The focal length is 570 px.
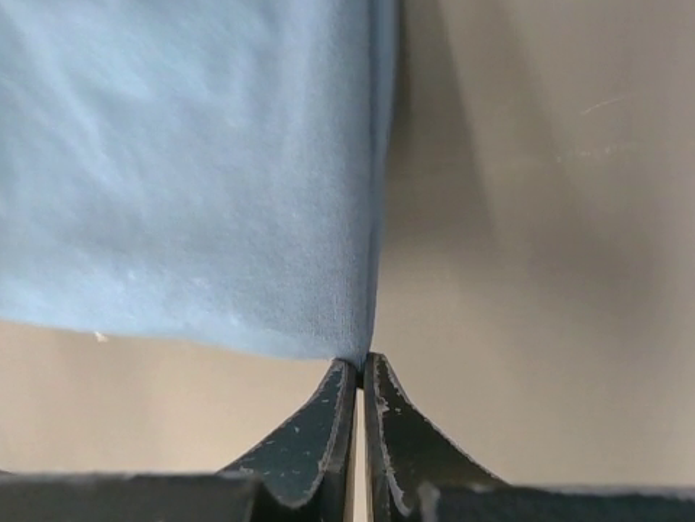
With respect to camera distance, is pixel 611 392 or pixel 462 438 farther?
pixel 462 438

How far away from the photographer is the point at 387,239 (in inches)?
7.83

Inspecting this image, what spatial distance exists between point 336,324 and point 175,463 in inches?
7.50

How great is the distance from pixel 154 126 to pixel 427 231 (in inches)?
4.72

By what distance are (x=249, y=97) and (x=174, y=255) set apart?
2.62 inches

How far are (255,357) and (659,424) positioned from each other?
0.529ft

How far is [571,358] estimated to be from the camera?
0.565 feet

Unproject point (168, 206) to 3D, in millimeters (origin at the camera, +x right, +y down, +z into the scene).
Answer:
(-70, -21, 227)

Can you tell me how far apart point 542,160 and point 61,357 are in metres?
0.308

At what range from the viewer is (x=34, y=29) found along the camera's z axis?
26.3 cm

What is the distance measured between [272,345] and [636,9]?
0.141 m

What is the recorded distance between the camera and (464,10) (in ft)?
0.540

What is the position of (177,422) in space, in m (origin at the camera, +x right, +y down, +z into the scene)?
(-0.089, 0.085, 0.299)

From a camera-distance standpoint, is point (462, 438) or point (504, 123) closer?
point (504, 123)

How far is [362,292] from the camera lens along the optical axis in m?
0.167

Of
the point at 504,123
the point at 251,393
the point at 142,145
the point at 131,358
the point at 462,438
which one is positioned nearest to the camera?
the point at 504,123

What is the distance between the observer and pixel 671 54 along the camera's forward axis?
0.138 meters

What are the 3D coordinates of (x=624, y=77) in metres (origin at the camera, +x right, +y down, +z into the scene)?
(0.072, -0.048, 0.145)

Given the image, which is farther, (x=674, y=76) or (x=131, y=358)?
(x=131, y=358)

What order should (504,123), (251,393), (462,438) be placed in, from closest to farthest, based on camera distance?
(504,123), (462,438), (251,393)

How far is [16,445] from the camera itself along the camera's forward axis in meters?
0.420

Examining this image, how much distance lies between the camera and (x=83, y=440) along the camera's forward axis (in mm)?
361

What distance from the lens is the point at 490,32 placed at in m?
0.162
